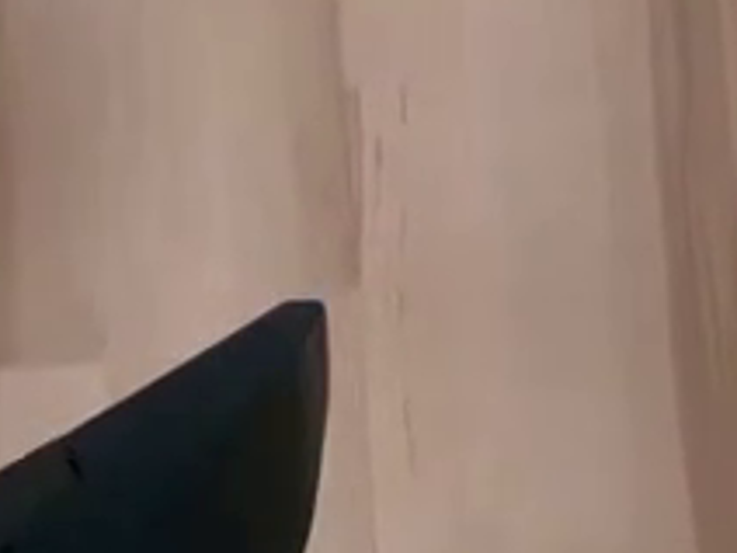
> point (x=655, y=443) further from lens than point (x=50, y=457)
Yes.
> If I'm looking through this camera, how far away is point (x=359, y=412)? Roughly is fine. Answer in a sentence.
Point (x=359, y=412) sits about 42cm away.
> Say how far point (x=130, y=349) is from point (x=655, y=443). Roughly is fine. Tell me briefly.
Just about 19cm.
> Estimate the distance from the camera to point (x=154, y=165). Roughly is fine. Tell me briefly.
Estimated at 42cm.
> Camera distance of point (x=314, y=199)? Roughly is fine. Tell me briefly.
Looks like 42cm.
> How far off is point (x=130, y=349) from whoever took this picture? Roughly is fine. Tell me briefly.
Approximately 43cm.
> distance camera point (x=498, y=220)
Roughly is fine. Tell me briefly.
Looks like 41cm.
